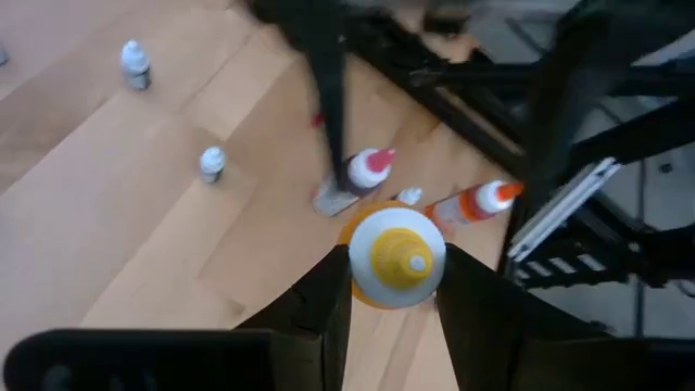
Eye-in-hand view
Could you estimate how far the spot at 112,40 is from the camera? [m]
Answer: 0.307 m or so.
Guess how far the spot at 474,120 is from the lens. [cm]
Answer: That's 46.3 cm.
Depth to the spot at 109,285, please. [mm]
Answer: Close to 255 mm.
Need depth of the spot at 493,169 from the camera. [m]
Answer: 0.471 m from the camera.
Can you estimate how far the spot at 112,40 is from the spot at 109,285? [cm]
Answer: It comes to 21.1 cm.
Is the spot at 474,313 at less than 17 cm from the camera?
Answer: yep
